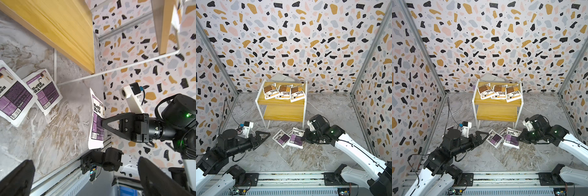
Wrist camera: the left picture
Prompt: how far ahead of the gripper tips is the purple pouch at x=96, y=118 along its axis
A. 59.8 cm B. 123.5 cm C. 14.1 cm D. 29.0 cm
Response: C

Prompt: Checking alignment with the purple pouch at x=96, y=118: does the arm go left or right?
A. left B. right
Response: B

